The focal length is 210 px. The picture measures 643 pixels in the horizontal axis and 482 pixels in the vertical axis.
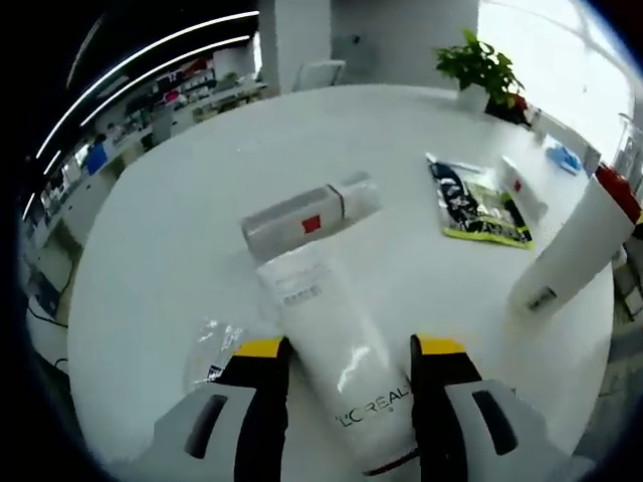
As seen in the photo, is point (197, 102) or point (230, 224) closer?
point (230, 224)

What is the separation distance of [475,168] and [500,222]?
0.123m

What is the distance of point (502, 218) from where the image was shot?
0.188m

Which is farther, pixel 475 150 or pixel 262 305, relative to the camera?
pixel 475 150

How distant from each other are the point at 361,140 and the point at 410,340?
1.005 feet

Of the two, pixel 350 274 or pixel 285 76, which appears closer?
pixel 350 274

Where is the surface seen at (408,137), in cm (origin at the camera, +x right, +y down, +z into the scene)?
(11.7, -19.6, 33.0)

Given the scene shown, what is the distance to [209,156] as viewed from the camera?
32.1cm

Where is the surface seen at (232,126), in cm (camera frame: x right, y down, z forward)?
(-29.4, -32.4, 44.6)

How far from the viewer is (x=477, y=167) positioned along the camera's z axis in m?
0.266

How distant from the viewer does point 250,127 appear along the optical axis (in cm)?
41.2

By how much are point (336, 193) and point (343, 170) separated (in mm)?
92

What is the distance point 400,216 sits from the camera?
194 millimetres

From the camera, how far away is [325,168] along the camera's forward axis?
253mm

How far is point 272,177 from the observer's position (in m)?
0.246

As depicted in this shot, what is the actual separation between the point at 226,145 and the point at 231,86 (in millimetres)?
3898

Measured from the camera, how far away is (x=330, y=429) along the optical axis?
8.7cm

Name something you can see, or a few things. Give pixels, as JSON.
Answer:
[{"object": "clear bottle", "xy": [306, 211]}, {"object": "white tube", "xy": [337, 356]}]
